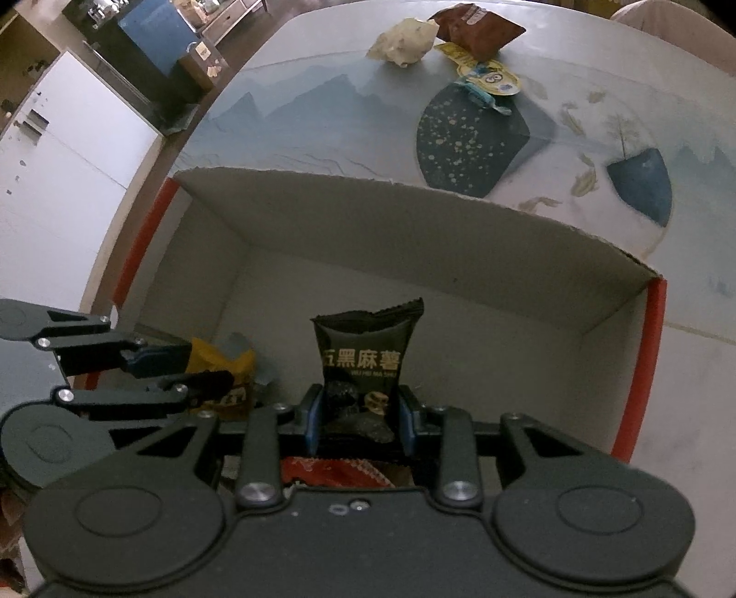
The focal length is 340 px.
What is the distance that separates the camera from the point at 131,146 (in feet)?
4.873

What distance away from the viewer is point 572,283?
142 mm

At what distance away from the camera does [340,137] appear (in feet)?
0.980

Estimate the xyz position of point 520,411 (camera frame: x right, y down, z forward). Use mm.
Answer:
(102, 62, 194)

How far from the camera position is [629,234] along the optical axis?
19.9 centimetres

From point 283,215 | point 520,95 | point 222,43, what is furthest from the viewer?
point 222,43

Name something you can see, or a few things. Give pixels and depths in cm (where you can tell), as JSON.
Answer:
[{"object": "bench", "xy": [321, 120], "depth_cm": 31.4}, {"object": "pale crumpled packet", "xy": [405, 41], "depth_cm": 27.5}, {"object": "brown packet", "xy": [474, 27]}, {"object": "black snack packet", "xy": [363, 363], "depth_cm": 13.6}]

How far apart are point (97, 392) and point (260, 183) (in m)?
0.133

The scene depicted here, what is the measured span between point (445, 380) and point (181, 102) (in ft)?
7.840

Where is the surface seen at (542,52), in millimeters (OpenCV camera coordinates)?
(209, -300, 266)

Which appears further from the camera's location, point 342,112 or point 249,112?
point 249,112

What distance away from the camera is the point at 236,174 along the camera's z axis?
0.559 feet

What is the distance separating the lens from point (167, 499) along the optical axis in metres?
0.048

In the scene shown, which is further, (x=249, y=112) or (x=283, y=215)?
(x=249, y=112)

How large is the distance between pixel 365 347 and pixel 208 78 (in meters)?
2.380

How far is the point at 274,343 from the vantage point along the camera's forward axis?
0.255m

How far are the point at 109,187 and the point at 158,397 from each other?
6.474 feet

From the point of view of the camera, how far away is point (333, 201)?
0.547 feet
